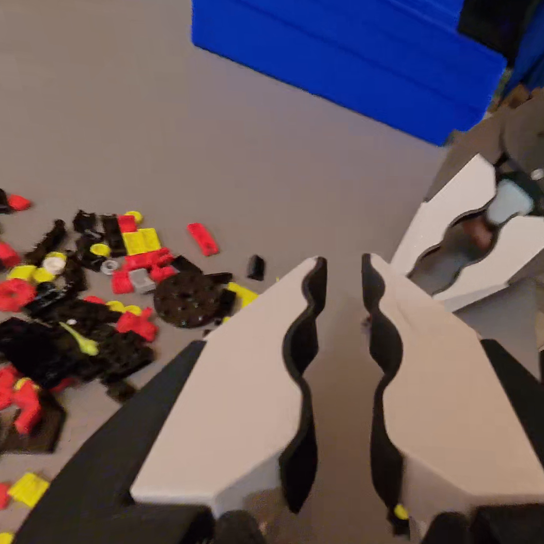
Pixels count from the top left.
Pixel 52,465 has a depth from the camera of 17 cm.
